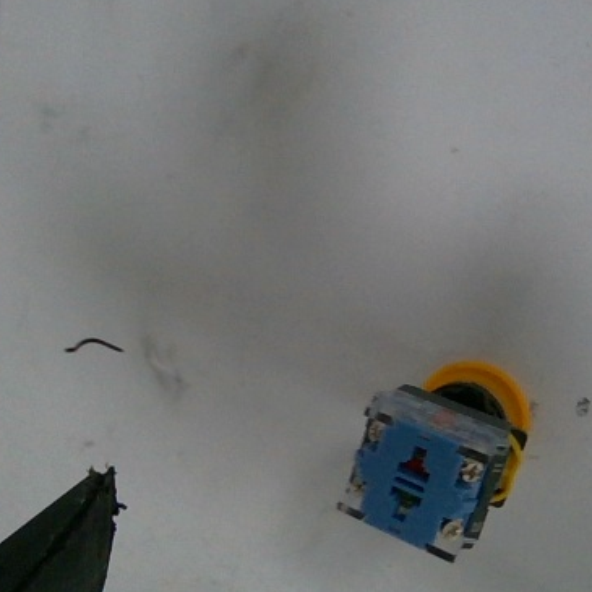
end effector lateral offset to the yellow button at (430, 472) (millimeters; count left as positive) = -19
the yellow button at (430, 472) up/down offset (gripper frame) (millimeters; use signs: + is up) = -36
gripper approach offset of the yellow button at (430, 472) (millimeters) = 42
